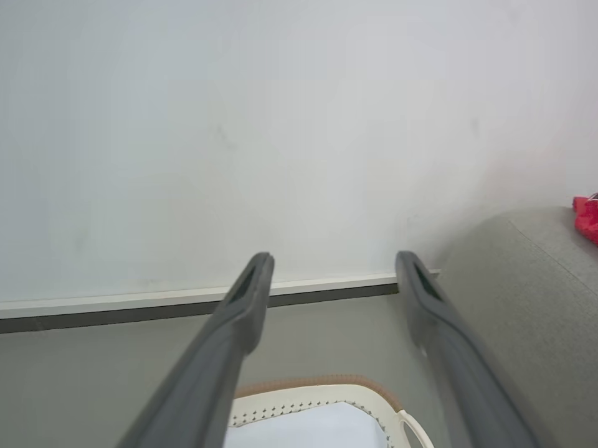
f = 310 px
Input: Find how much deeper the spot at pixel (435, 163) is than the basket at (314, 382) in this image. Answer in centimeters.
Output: Approximately 16.0 cm
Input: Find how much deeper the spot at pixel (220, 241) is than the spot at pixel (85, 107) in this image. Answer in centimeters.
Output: Approximately 16.1 cm
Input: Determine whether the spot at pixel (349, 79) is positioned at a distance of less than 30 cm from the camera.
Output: No
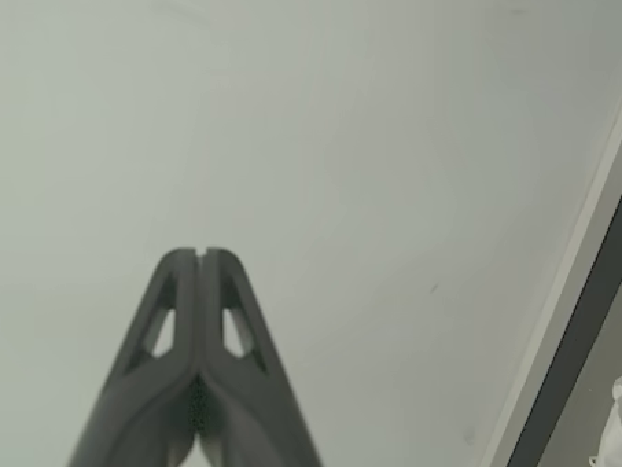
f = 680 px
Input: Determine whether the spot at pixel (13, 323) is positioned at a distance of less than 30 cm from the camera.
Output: No
